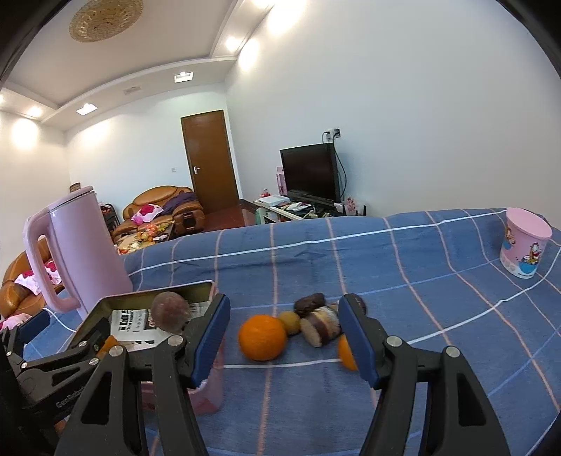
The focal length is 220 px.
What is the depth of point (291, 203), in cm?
198.1
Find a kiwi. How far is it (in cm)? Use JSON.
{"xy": [292, 323], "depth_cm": 20.6}
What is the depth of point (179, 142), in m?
3.466
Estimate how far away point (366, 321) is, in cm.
8.5
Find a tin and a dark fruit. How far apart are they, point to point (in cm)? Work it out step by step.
Tin: at (105, 309), depth ≈ 23.3 cm
Dark fruit: at (309, 302), depth ≈ 21.9 cm
Difference across the image ≈ 29.9 cm
Depth difference = 23.3 − 21.9 = 1.4 cm
Straight-line distance = √(difference across the image² + depth difference²) = √(29.9² + 1.4²) = 29.9 cm
